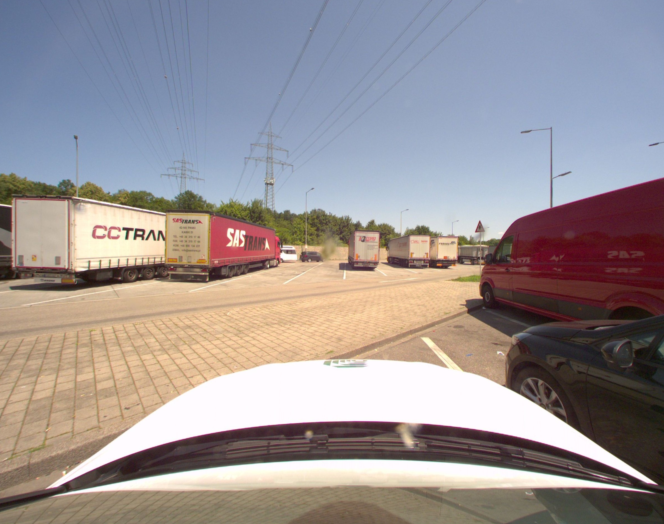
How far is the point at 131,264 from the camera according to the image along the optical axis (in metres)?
15.1

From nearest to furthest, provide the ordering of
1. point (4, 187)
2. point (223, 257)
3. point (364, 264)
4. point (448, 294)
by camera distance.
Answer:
1. point (448, 294)
2. point (223, 257)
3. point (364, 264)
4. point (4, 187)

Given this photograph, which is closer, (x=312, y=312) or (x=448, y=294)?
(x=312, y=312)

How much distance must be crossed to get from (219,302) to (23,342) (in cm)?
473

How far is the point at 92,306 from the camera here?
29.2ft

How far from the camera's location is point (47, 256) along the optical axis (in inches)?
471

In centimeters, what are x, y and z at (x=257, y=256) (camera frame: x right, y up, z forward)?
(-628, 50, 2312)

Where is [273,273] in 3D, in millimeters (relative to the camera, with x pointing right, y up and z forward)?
(-4721, -940, 22281)

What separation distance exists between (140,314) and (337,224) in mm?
53616

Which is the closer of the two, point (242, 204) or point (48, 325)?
point (48, 325)

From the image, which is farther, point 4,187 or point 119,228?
point 4,187

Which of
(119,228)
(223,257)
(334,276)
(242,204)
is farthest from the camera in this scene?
(242,204)

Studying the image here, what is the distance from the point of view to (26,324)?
6410mm

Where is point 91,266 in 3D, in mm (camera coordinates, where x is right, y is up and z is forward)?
(-10946, -179, 12779)

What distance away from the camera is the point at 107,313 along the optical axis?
7.81m

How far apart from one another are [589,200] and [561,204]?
2.27 ft

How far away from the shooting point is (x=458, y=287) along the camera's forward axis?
12019 mm

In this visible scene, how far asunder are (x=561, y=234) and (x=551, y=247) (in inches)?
13.1

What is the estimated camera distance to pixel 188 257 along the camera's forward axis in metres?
15.4

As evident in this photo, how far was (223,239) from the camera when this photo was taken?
16926 millimetres

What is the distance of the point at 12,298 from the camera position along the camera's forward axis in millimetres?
10468

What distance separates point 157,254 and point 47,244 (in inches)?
207

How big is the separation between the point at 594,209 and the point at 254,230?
2106cm
